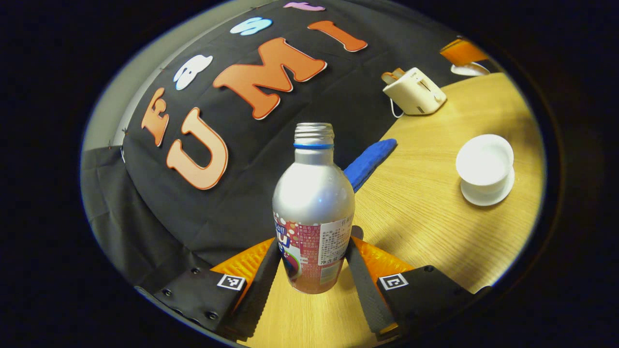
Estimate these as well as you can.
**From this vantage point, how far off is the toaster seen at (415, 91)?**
323 mm.

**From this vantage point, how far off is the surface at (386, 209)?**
264 mm.

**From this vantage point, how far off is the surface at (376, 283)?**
60 mm.

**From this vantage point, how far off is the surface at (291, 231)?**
86 mm.

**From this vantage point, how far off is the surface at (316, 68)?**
435 mm.

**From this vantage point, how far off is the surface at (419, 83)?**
297 mm.

